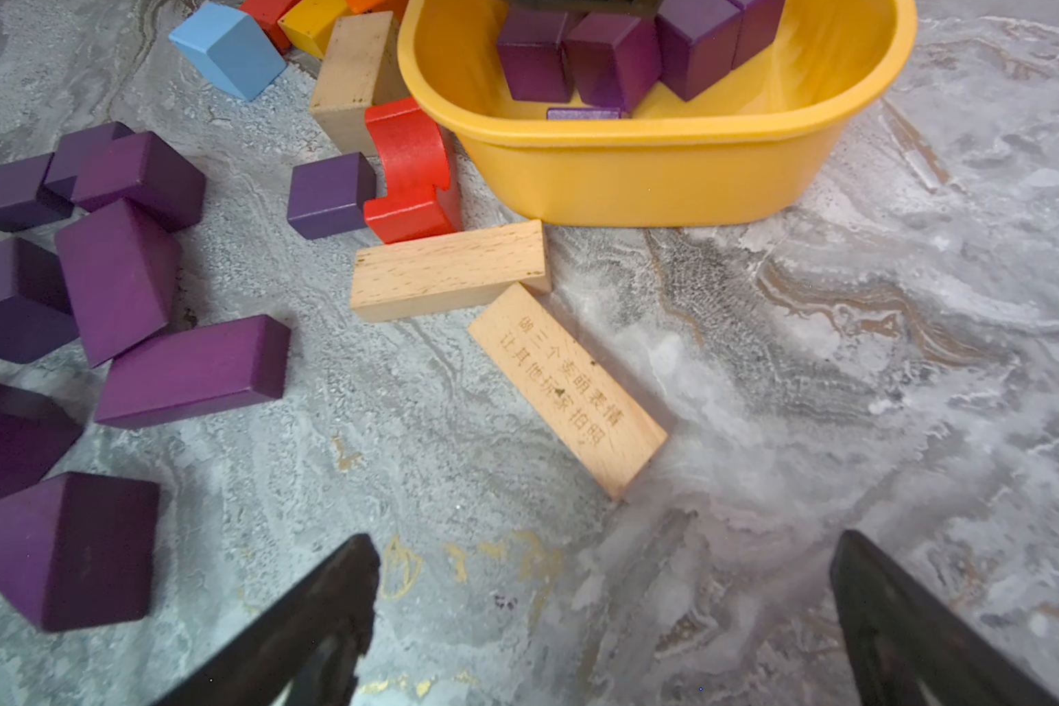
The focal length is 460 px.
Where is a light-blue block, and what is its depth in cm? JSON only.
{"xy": [226, 50], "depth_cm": 23.1}
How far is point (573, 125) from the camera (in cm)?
13.0
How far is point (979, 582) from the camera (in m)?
0.132
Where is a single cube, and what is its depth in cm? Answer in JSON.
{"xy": [330, 195], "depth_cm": 19.6}
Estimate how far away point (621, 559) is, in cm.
14.3
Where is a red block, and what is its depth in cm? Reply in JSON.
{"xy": [411, 171], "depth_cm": 20.0}
